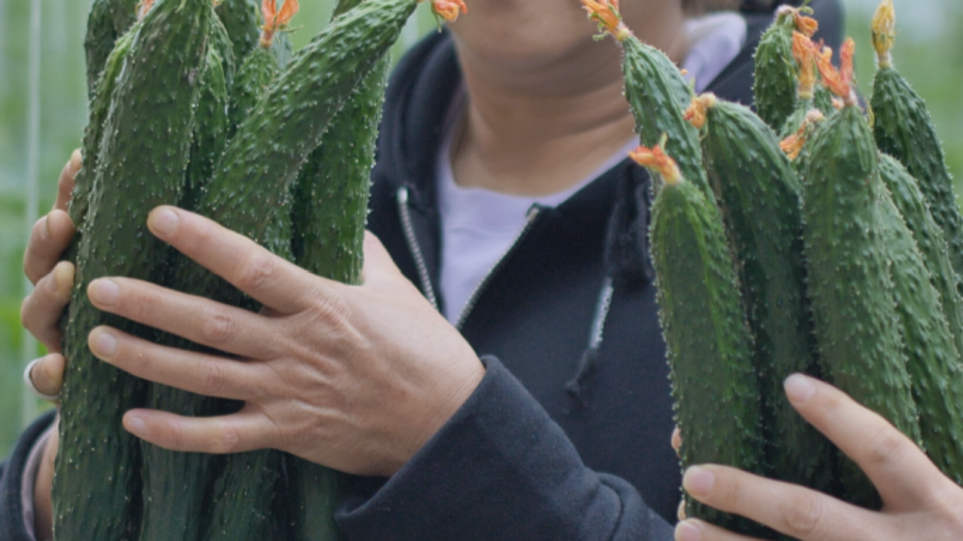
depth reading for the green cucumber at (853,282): 59.0 cm
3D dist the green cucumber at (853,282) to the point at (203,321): 30.3 cm
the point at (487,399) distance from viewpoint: 69.9 cm
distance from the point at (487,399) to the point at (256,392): 12.3 cm
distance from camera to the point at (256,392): 65.3 cm
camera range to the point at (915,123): 66.8 cm
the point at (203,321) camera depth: 63.7 cm
